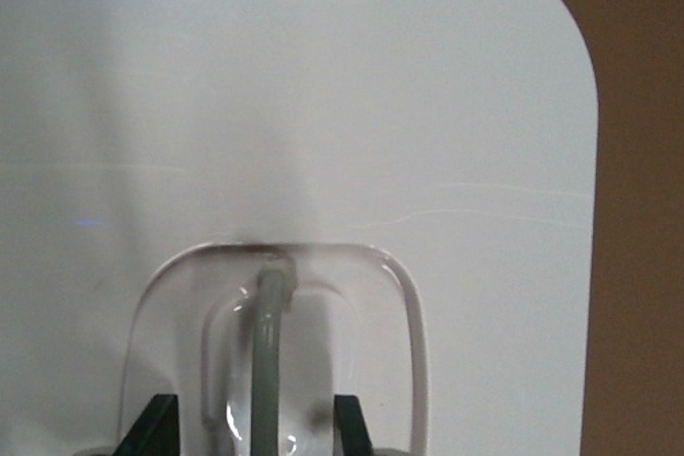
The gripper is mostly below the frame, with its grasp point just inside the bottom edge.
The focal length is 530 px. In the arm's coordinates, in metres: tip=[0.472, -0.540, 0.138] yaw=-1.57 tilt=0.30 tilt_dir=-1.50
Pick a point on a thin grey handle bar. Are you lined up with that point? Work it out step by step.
Thin grey handle bar: at (268, 372)
Where the gripper would land: (252, 440)
Error right in the image ~ 0.003 m
Error up in the image ~ 0.024 m
Image right, in the arm's axes = (cos(yaw), sin(yaw)) = (cos(-1.57), sin(-1.57)) = (0.001, -1.000)
Image up, in the arm's axes = (-sin(yaw), cos(yaw)) = (1.000, 0.001)
Move = error right * image right + error up * image up = 0.003 * (0.001, -1.000) + 0.024 * (1.000, 0.001) = (0.024, -0.003) m
Target = tip + move = (0.472, -0.540) + (0.024, -0.003) = (0.496, -0.543) m
Distance to move = sqrt(0.024**2 + (-0.003)**2) = 0.024 m
Lined up (within 0.02 m)? 0.024 >= 0.02, so no
